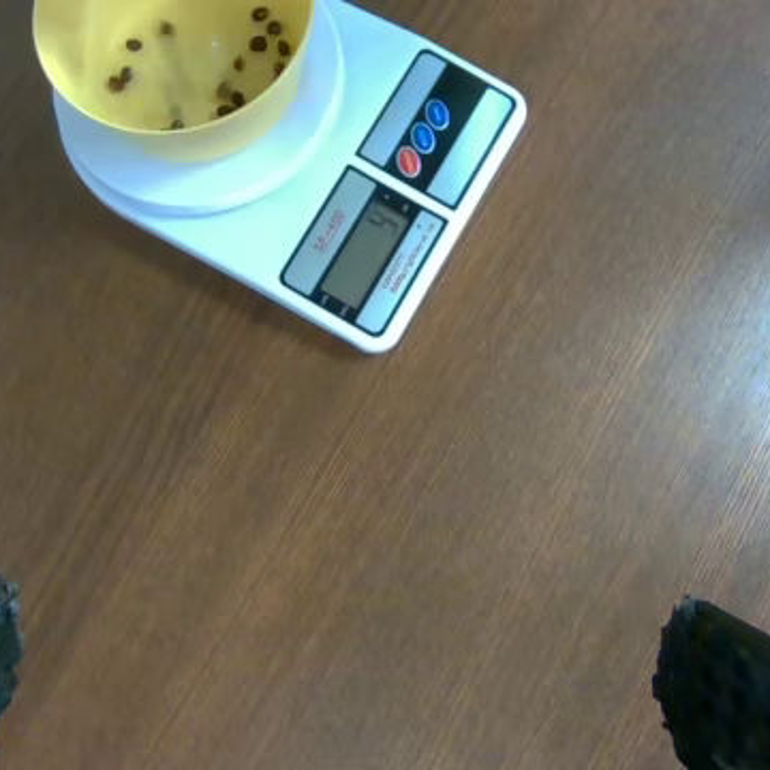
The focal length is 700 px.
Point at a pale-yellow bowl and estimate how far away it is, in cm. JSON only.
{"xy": [180, 65], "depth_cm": 32.8}
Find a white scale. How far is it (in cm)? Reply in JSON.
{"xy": [328, 214], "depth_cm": 33.2}
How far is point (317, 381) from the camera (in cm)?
33.8
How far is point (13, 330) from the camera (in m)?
0.353
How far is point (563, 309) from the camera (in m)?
0.338
